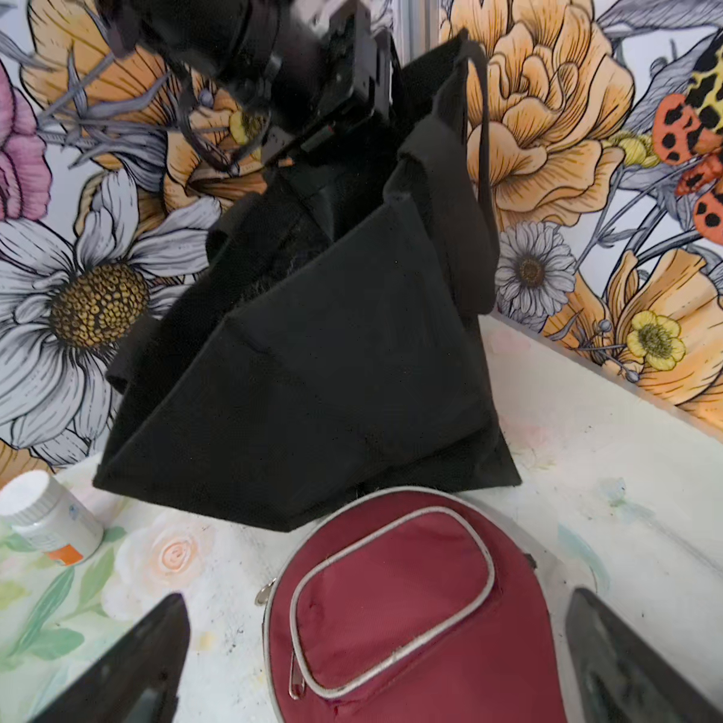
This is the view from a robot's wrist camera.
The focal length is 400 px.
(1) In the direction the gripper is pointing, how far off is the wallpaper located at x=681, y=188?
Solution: 345 millimeters
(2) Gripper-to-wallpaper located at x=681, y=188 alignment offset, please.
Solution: 280 millimeters right, then 67 millimeters up
